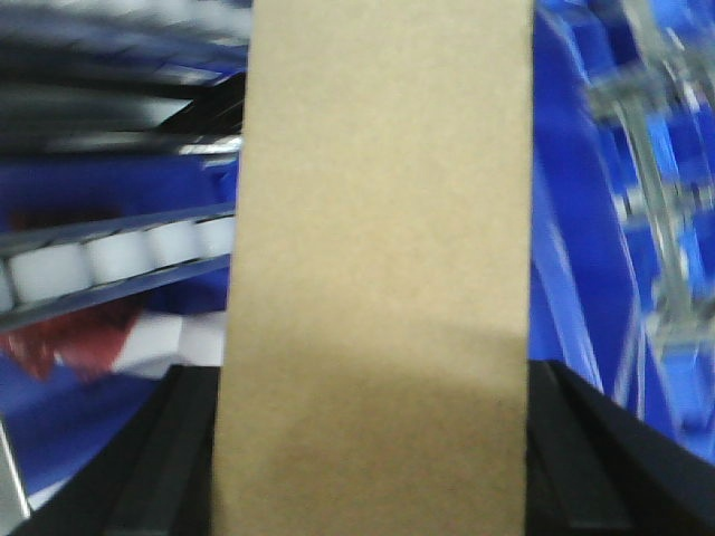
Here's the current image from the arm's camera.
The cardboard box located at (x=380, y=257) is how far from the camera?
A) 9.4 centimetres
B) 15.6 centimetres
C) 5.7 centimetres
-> A
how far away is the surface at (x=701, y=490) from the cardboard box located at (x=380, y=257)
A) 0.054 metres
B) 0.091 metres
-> A
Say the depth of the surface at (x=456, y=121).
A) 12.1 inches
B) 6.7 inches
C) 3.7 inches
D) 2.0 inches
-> C
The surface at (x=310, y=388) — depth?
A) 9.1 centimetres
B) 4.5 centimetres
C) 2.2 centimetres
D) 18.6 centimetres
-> A
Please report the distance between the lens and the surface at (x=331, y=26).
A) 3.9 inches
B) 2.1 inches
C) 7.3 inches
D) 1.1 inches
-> A
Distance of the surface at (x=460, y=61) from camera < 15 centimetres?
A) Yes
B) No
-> A
